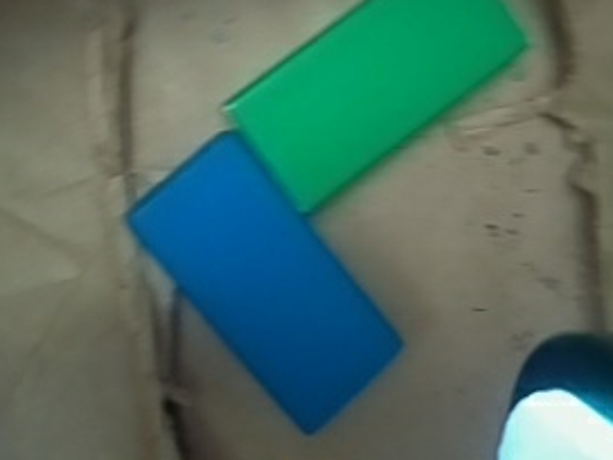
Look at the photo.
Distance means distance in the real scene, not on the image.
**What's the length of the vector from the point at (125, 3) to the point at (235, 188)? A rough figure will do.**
about 5 cm

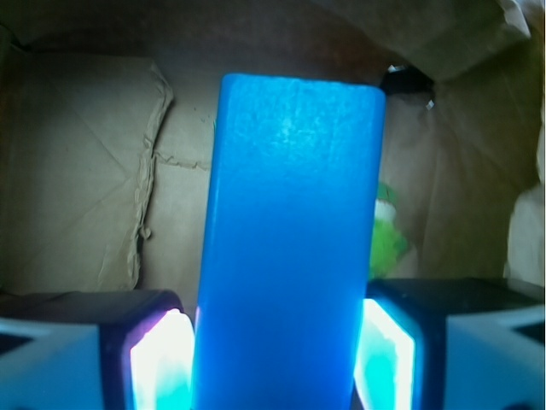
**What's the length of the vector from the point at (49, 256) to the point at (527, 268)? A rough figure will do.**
about 23 cm

